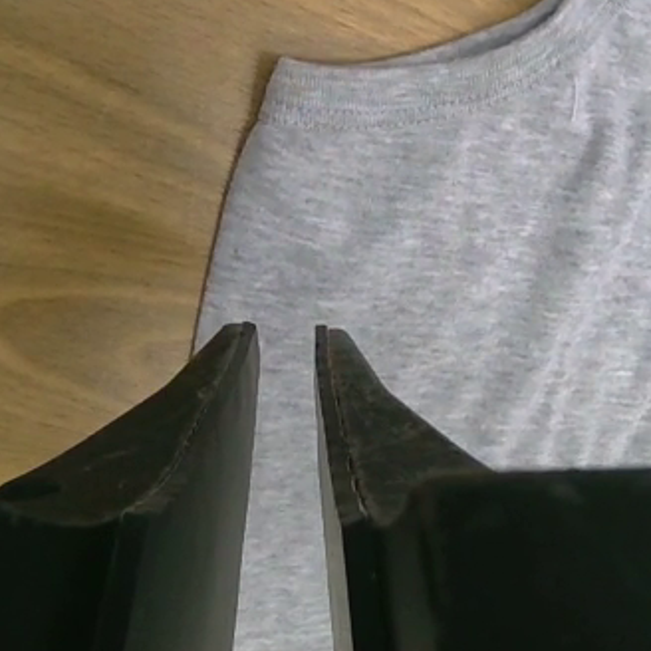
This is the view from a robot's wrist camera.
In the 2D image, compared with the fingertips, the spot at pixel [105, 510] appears lower.
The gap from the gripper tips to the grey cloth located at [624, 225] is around 11.8 centimetres.
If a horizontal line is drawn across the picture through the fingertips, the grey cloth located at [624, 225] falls above it.
